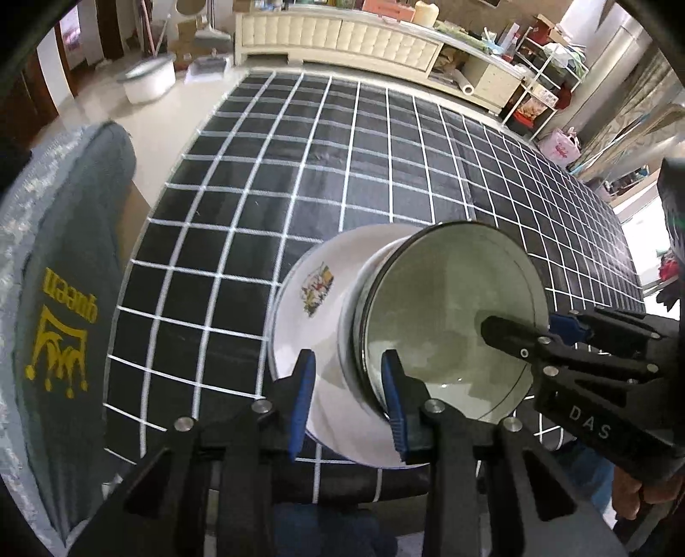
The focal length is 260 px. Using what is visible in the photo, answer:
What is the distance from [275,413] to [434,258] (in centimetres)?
9.3

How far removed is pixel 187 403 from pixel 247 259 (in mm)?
134

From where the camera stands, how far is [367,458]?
0.439 ft

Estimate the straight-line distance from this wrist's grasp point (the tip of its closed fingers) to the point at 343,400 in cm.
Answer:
3.8

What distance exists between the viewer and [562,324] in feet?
0.378

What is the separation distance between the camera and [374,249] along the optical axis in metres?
0.197

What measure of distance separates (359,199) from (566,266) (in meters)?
0.348

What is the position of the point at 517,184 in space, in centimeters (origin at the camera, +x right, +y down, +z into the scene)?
(28.9, -17.4, 34.9)

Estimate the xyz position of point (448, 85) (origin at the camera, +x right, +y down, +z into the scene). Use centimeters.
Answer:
(63.2, -124.9, 117.7)

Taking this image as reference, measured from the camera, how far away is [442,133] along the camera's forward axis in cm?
34.7

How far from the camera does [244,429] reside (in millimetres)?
64

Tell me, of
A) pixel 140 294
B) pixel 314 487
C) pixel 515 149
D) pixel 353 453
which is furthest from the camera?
pixel 515 149

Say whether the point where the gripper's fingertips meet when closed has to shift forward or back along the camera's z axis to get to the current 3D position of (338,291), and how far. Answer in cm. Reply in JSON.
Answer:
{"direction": "forward", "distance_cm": 6.5}

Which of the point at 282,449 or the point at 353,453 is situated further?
the point at 353,453

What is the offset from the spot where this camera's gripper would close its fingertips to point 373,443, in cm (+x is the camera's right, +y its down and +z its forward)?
(1.7, 6.0, 0.8)

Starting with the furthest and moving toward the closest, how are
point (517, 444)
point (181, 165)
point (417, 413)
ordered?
point (181, 165), point (417, 413), point (517, 444)

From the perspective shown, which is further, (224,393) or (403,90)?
(403,90)

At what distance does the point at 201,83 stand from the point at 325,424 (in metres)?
1.608

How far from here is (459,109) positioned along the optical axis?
1.221 metres

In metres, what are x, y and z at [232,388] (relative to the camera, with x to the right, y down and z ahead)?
(-0.088, 0.079, 0.179)

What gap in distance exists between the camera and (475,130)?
14.98 inches

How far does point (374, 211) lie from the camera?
26.1 centimetres

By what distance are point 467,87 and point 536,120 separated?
59.5 centimetres

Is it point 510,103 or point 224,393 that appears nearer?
point 224,393

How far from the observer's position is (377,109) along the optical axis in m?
0.335

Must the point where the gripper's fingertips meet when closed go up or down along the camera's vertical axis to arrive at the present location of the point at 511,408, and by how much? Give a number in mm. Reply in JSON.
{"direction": "down", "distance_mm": 29}

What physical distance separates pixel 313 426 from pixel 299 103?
1.273 ft
